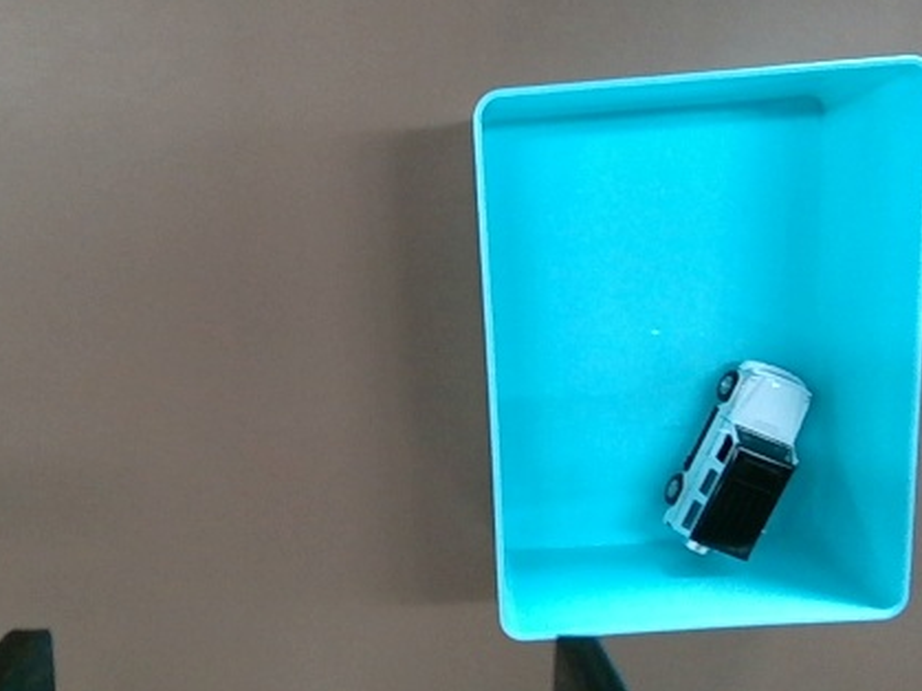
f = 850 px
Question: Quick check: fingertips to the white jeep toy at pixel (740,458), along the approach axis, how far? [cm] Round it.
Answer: Around 36 centimeters forward.

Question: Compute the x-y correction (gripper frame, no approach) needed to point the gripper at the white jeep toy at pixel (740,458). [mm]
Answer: To line the gripper up with the white jeep toy at pixel (740,458) in its own frame, it should move 247 millimeters right and 54 millimeters down.

